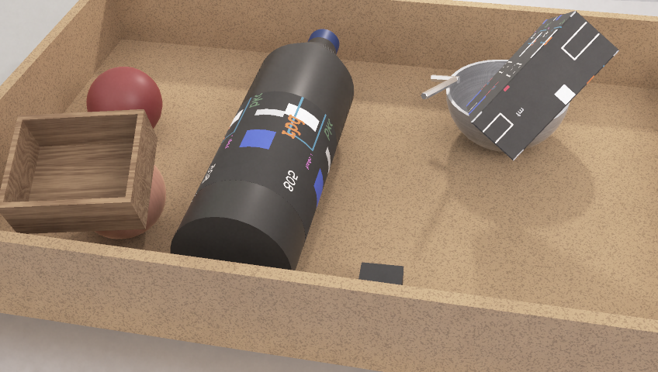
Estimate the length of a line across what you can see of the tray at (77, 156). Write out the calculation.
True size ≈ 8.7 cm
Opposite edges: (76, 112), (81, 231)
Size in the image = √((81 − 76)² + (231 − 112)²) = 119 px
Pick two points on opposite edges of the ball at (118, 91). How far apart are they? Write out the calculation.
True size ≈ 6.2 cm
Opposite edges: (91, 85), (161, 102)
Size in the image = √((161 − 91)² + (102 − 85)²) = 72 px
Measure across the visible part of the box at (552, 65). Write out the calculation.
True size ≈ 9.3 cm
Opposite edges: (487, 136), (591, 25)
Size in the image = √((591 − 487)² + (136 − 25)²) = 152 px
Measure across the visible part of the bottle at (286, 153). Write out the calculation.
True size ≈ 8.4 cm
Opposite edges: (227, 134), (329, 168)
Size in the image = √((329 − 227)² + (168 − 134)²) = 108 px
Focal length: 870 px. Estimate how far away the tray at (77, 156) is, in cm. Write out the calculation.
Distance = focal length × true size ÷ size in the image = 870 × 8.7 ÷ 119 = 63.6 cm
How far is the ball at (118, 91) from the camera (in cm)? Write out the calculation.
Distance = focal length × true size ÷ size in the image = 870 × 6.2 ÷ 72 = 74.9 cm
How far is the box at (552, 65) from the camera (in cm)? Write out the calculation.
Distance = focal length × true size ÷ size in the image = 870 × 9.3 ÷ 152 = 53.2 cm
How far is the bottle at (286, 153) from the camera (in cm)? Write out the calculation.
Distance = focal length × true size ÷ size in the image = 870 × 8.4 ÷ 108 = 67.7 cm
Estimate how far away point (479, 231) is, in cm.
69.4
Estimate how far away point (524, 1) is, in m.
1.00
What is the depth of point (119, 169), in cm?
64.9
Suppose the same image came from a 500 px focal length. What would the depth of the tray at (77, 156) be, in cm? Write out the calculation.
Distance = focal length × true size ÷ size in the image = 500 × 8.7 ÷ 119 = 36.6 cm
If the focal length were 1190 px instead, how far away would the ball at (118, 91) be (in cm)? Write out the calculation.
Distance = focal length × true size ÷ size in the image = 1190 × 6.2 ÷ 72 = 102.5 cm
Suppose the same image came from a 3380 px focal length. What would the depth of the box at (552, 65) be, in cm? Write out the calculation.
Distance = focal length × true size ÷ size in the image = 3380 × 9.3 ÷ 152 = 206.8 cm
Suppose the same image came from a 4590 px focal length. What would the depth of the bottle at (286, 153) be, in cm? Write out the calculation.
Distance = focal length × true size ÷ size in the image = 4590 × 8.4 ÷ 108 = 357.0 cm
